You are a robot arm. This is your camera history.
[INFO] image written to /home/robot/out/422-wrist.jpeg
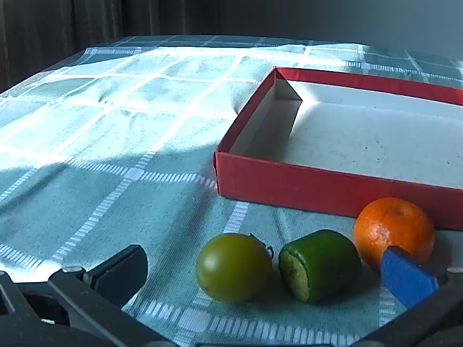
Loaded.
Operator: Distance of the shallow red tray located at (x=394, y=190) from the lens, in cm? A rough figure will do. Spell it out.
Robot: twenty centimetres
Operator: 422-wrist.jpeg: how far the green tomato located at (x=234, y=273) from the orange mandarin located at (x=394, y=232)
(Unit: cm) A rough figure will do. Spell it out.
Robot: eight centimetres
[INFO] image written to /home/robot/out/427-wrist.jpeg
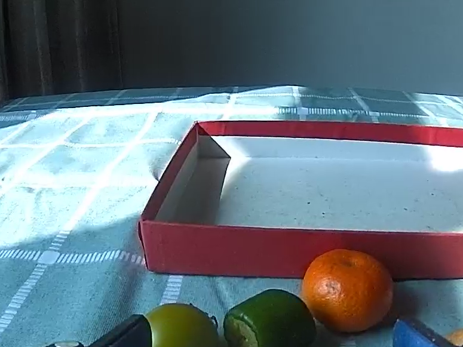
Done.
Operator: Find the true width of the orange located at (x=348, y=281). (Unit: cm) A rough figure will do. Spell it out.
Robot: five centimetres
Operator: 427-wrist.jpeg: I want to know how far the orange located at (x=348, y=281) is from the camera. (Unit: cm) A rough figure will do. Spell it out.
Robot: twenty centimetres
